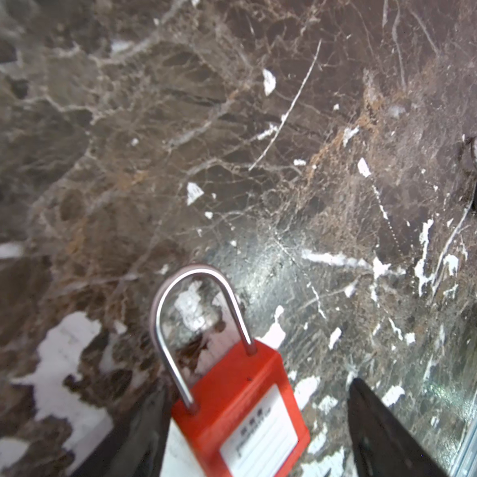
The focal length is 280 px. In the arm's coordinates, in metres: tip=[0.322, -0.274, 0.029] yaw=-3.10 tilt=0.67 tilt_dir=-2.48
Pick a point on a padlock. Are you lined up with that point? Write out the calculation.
Padlock: at (238, 417)
Spot straight below the gripper: (251, 392)
Error right in the image: about -0.005 m
Error up in the image: about -0.005 m
Image right, in the arm's axes = (cos(yaw), sin(yaw)) = (cos(-3.10), sin(-3.10)) = (-0.999, -0.042)
Image up, in the arm's axes = (-sin(yaw), cos(yaw)) = (0.042, -0.999)
Move = error right * image right + error up * image up = -0.005 * (-0.999, -0.042) + (-0.005) * (0.042, -0.999) = (0.005, 0.005) m
Goal = tip + move = (0.322, -0.274) + (0.005, 0.005) = (0.327, -0.269) m
Length of the move = sqrt(0.005^2 + 0.005^2) = 0.007 m
Lined up (within 0.02 m)? 0.007 < 0.02, so yes
